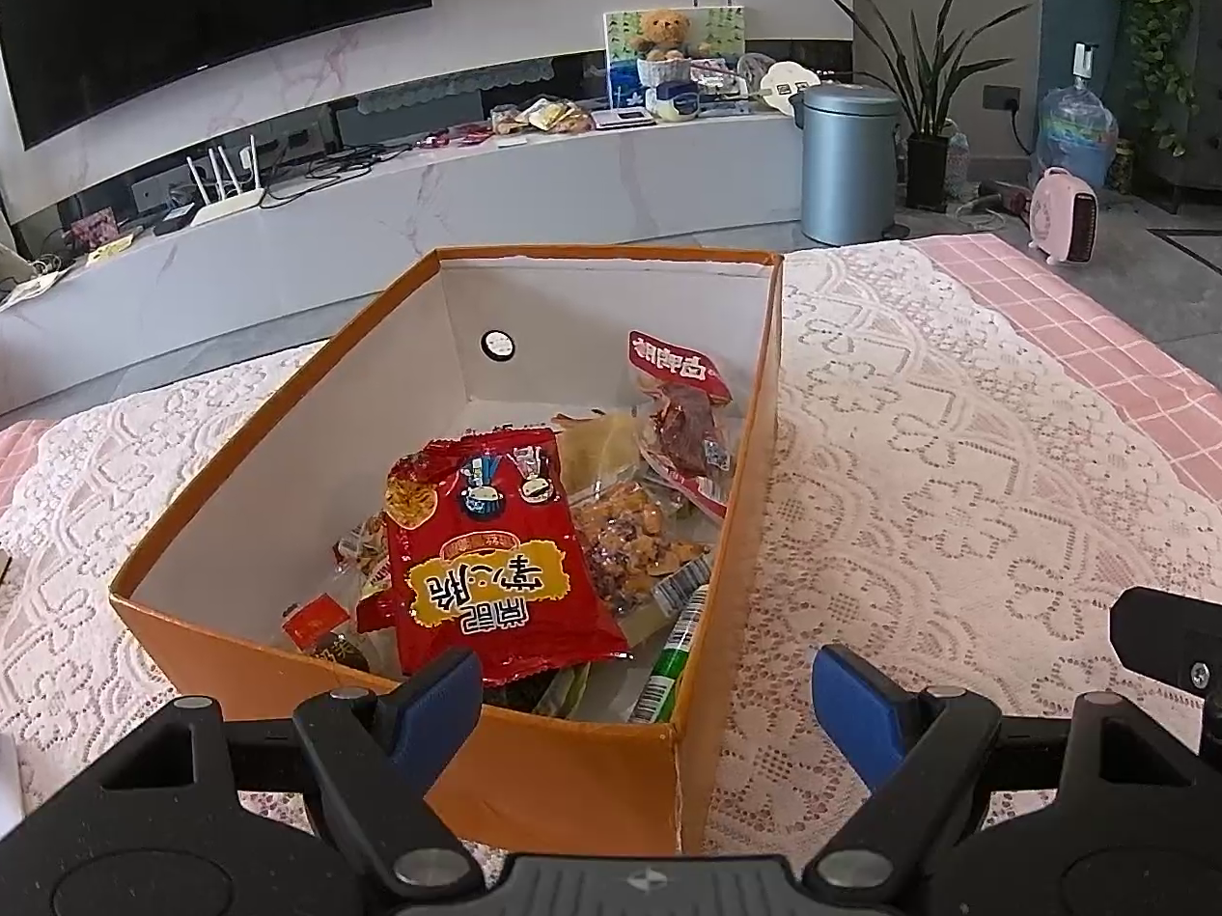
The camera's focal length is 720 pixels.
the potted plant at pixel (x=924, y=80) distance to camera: 170 centimeters
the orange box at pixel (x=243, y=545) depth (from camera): 28 centimeters
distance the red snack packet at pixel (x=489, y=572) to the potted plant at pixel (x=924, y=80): 204 centimeters
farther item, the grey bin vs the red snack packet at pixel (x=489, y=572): The grey bin
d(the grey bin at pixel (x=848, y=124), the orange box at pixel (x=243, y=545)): 163 centimeters
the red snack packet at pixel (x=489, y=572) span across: 8 centimeters
